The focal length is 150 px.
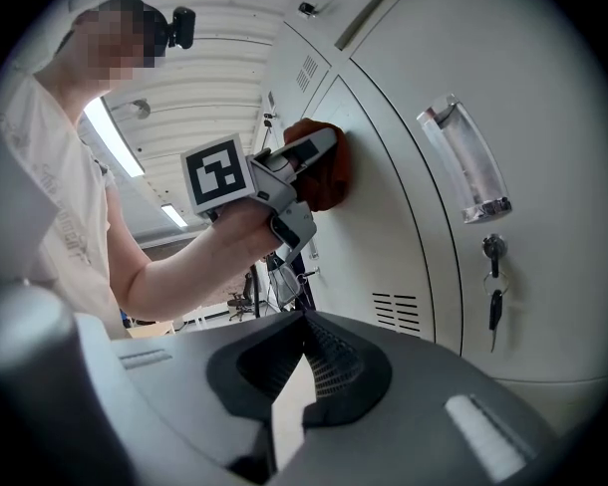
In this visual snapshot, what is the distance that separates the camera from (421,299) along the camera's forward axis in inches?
5.29

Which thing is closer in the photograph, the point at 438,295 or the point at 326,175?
the point at 438,295

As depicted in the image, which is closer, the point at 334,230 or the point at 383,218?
the point at 383,218

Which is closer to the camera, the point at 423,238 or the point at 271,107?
the point at 423,238

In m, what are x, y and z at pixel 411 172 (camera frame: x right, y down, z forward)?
(0.104, -0.068, 0.119)

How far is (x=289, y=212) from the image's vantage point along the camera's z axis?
17.3 centimetres

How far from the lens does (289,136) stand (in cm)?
17.3

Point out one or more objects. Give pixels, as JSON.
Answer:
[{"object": "small hanging key", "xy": [494, 307]}, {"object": "clear plastic door handle", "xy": [468, 160]}]

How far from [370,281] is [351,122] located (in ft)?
0.713

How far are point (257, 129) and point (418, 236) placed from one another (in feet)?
7.312

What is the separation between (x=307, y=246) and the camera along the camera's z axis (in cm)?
34.4

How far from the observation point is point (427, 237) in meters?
0.121

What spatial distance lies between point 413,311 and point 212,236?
241 mm

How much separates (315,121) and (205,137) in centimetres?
228.2

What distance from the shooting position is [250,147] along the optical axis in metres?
2.086

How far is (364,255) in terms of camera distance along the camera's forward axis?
0.200 metres

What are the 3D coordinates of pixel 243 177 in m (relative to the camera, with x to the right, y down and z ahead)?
(-0.057, -0.061, 0.129)

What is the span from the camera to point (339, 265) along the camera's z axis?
0.254 m
